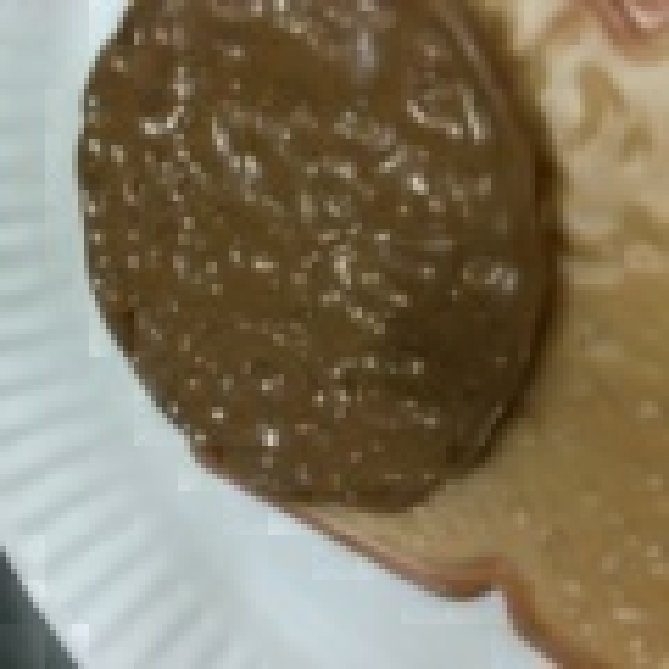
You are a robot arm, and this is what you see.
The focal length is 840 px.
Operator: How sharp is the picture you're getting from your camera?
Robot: It is rather blurry and low in resolution, with little fine detail.
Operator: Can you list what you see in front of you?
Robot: I see a glossy round patty and bread on a ribbed plate.
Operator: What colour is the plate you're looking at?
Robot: The plate is white.
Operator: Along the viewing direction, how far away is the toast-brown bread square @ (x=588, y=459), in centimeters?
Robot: Somewhere near 9.5 cm.
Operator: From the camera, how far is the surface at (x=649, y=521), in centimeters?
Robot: That's 9.3 cm.
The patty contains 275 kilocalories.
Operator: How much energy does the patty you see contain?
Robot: 275 kilocalories
